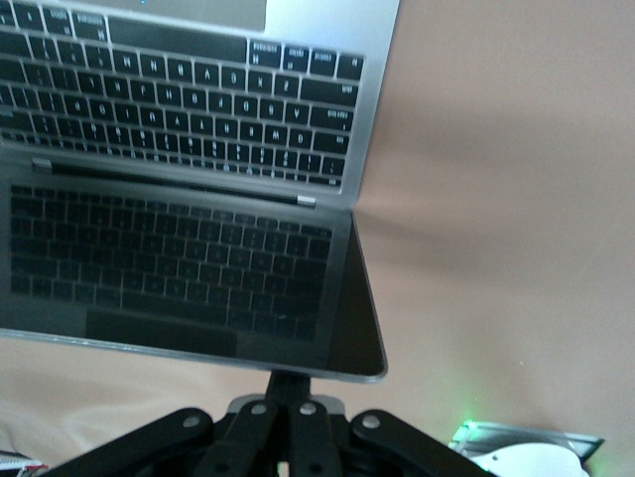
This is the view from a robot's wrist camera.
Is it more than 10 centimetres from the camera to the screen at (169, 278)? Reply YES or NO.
YES.
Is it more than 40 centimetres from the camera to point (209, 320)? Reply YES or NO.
NO.
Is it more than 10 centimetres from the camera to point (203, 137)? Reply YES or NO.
YES.
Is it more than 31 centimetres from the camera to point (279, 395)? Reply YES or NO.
NO.
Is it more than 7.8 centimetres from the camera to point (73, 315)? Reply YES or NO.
YES.
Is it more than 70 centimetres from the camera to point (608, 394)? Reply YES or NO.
NO.
